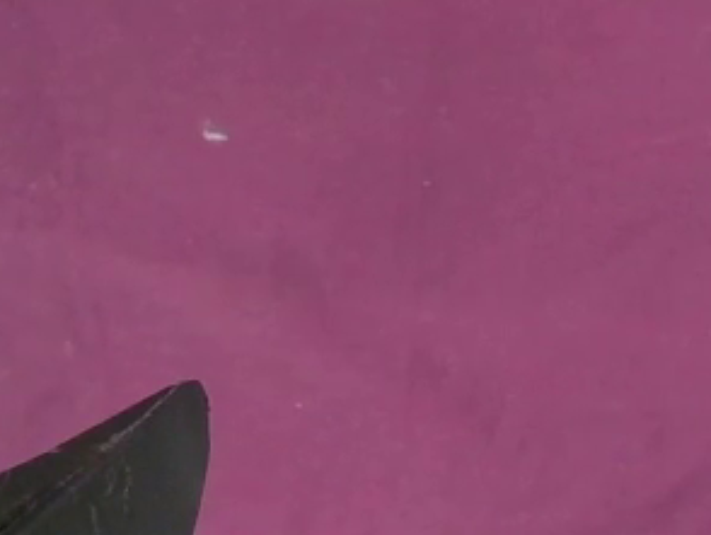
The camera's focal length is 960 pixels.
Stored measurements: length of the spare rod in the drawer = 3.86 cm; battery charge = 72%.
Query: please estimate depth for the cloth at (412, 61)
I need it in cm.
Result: 29.9 cm
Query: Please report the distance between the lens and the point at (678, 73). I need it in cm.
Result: 28.0 cm
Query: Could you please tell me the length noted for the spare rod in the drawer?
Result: 3.86 cm
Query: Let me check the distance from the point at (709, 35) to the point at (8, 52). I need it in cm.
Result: 22.7 cm
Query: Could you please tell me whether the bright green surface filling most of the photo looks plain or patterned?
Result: It's plain, but pinkish-purple, not green.
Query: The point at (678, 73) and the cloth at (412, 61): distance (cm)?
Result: 8.2 cm
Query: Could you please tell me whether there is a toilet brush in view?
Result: No, there is no toilet brush in view.
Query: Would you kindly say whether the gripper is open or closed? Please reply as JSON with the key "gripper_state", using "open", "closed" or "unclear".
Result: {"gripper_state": "unclear"}
